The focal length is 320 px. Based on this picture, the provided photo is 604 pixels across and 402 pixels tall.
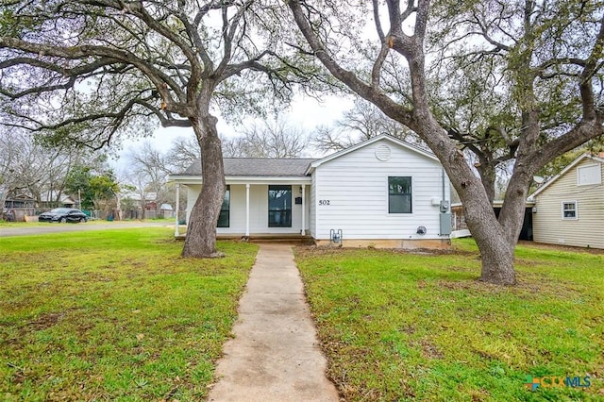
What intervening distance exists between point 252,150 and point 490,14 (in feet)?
82.2

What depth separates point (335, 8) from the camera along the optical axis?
28.8ft

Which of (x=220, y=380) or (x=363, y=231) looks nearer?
(x=220, y=380)

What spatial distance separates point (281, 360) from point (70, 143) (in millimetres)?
11837

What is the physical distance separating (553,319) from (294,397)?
362 centimetres

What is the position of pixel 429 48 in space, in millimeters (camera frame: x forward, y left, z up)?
(10617, -4183, 4985)

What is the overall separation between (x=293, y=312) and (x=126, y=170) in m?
46.0

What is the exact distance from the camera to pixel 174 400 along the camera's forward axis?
2.39m

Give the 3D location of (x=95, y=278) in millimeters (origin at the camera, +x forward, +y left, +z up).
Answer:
(6266, 3980, -1503)

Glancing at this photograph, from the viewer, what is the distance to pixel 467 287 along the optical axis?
5660 mm

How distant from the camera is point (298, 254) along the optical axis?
9.88 meters

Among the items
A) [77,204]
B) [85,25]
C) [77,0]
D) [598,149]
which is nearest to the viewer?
[77,0]

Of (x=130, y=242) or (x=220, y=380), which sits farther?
(x=130, y=242)

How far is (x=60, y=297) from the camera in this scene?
16.2 ft

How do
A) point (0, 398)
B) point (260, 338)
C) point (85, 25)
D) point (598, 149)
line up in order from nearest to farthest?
point (0, 398) < point (260, 338) < point (85, 25) < point (598, 149)

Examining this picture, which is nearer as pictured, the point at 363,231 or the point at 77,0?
the point at 77,0

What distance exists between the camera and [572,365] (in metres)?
2.96

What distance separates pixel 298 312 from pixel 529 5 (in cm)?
913

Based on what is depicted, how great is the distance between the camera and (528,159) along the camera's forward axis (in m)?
6.64

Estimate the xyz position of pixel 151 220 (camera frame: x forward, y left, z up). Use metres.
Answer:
(40.81, 18.93, -2.43)

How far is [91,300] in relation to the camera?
4.78 metres

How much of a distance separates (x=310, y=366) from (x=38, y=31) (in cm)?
930

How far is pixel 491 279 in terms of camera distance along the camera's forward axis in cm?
591
